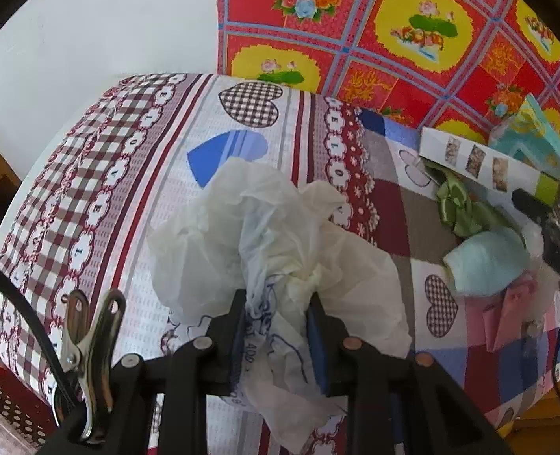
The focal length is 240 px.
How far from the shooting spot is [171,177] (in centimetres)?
18.9

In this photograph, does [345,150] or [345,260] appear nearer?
[345,260]

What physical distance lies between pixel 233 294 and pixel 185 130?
7.17 inches

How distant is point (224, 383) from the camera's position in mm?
62

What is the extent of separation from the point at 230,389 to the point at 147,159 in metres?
0.20

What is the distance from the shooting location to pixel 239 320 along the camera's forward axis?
3.56 inches

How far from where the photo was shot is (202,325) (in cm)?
11.1

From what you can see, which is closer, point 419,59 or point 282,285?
point 282,285

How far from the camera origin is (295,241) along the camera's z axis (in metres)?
0.11

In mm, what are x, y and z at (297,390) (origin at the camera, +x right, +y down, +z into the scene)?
(8, 71, 88)

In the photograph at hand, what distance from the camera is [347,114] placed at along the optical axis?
10.52 inches

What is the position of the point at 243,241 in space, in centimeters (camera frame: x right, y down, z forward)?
(-1.6, 0.6, 10.8)

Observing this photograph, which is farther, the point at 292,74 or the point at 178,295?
the point at 292,74

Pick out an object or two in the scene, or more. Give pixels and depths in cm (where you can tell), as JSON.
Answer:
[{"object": "patterned tablecloth", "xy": [127, 187], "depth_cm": 17.7}, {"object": "crumpled white plastic bag", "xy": [268, 234], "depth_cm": 10.5}, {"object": "pale blue wad", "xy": [485, 266]}, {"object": "green ribbon", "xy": [457, 207], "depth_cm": 21.9}, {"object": "box", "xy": [477, 159], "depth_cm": 20.5}]

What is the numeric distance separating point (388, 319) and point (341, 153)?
0.18 meters

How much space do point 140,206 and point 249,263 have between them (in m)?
0.12

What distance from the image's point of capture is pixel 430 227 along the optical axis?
0.22 metres

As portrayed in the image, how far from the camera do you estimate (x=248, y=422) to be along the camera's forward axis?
4.60 inches
